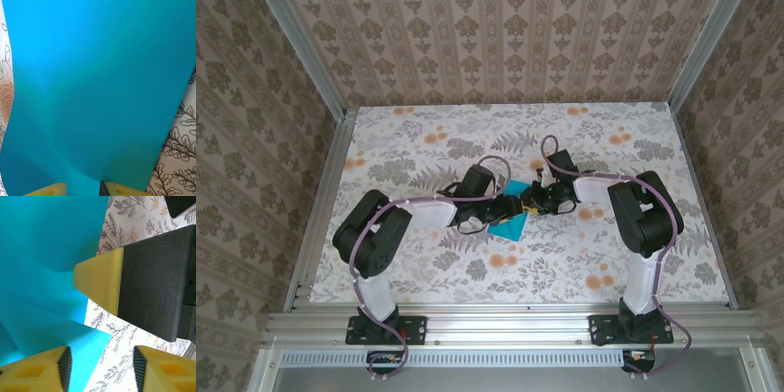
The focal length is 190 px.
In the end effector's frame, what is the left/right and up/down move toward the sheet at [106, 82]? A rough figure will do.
right by 1 cm, then up by 5 cm
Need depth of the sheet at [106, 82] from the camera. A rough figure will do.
about 7 cm
